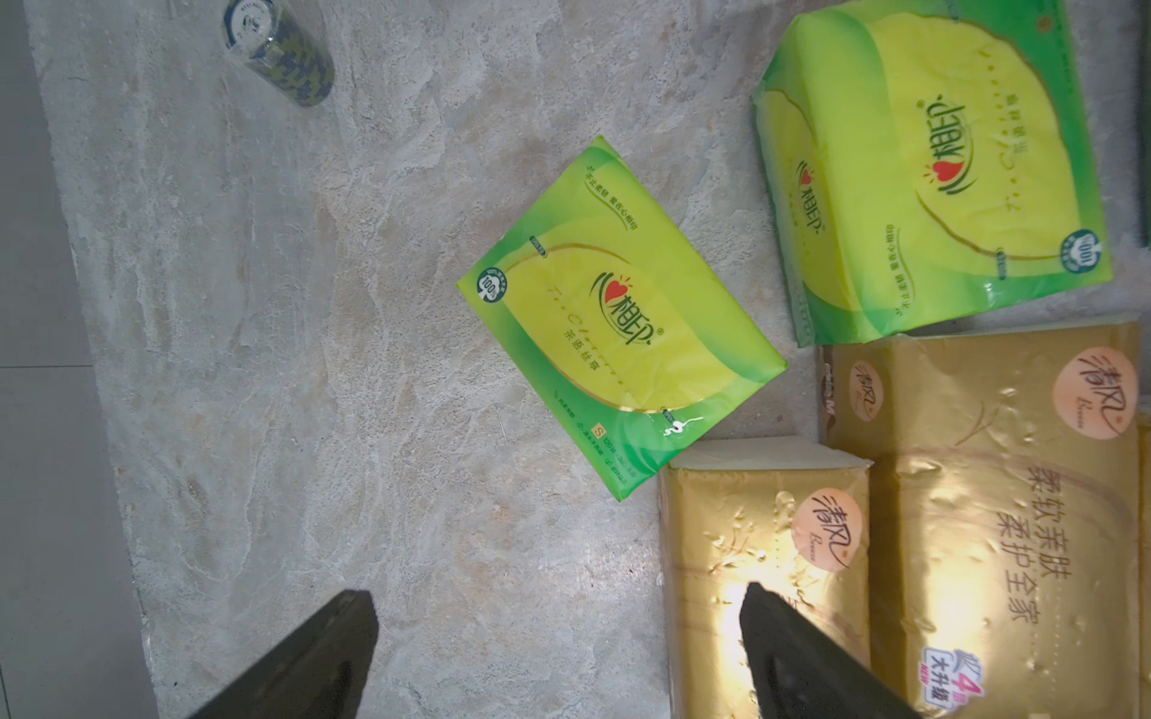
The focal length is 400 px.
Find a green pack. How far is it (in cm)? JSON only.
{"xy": [605, 305], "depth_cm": 18.0}
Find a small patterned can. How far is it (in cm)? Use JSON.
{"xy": [270, 43], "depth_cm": 22.6}
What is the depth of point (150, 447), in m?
0.306
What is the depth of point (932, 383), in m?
0.158
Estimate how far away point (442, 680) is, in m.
0.275
